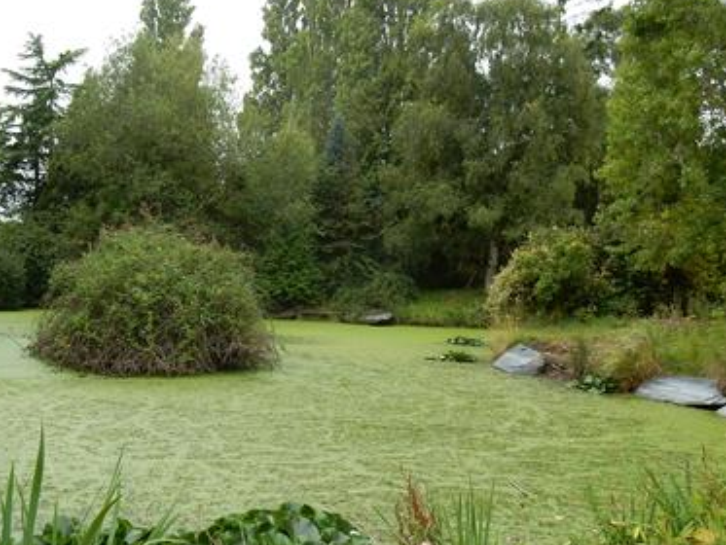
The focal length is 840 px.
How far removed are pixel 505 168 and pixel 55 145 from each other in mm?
11097

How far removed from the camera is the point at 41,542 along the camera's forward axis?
109 inches

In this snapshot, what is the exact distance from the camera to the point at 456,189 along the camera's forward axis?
19.9m

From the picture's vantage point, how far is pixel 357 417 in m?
6.28

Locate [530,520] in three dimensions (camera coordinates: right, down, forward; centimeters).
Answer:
(74, 110, 379)

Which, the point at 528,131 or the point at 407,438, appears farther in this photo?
the point at 528,131

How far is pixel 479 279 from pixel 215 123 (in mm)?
7529

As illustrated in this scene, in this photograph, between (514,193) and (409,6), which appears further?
(409,6)

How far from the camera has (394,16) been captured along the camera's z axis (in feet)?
80.1

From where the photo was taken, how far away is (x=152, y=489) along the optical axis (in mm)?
4050

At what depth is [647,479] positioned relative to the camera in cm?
447

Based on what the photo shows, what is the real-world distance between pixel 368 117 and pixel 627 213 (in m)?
12.2

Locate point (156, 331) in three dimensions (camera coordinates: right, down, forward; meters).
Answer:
(-2.13, 0.61, 8.57)

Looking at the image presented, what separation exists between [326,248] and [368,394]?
13.3 meters

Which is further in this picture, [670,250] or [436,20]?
[436,20]

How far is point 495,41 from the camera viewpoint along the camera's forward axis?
65.6ft

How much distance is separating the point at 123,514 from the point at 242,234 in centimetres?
1647

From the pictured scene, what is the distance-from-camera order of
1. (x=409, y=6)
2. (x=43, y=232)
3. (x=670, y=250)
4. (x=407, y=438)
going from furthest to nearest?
(x=409, y=6)
(x=43, y=232)
(x=670, y=250)
(x=407, y=438)

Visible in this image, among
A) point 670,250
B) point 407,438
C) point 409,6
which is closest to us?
point 407,438

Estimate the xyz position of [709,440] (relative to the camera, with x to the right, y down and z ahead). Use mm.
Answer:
(2309, 1130, 5820)

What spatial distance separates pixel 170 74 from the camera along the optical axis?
19550mm

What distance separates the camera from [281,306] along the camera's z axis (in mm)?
19008

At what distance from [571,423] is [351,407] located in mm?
1671
